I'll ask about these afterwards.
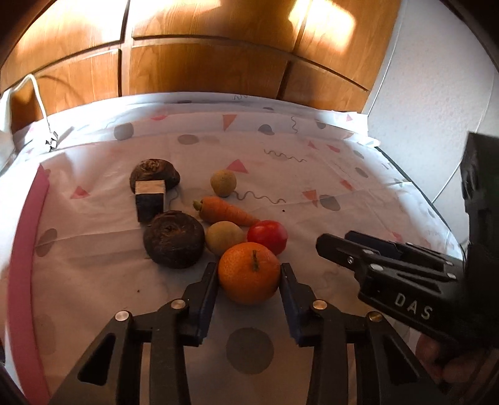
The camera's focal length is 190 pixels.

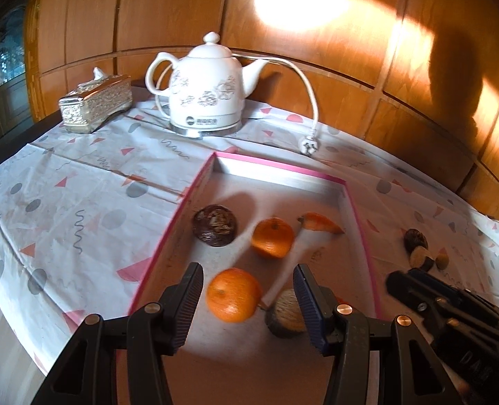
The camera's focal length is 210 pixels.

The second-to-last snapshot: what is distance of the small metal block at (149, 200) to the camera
5.0 inches
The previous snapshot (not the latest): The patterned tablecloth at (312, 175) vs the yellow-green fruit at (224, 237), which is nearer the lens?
the yellow-green fruit
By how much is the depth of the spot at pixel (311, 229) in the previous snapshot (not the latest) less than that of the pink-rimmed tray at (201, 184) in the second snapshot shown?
2.6 inches
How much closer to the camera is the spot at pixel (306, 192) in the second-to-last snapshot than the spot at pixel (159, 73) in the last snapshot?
10.2 inches
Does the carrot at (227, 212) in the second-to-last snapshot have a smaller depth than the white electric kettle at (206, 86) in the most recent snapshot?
yep
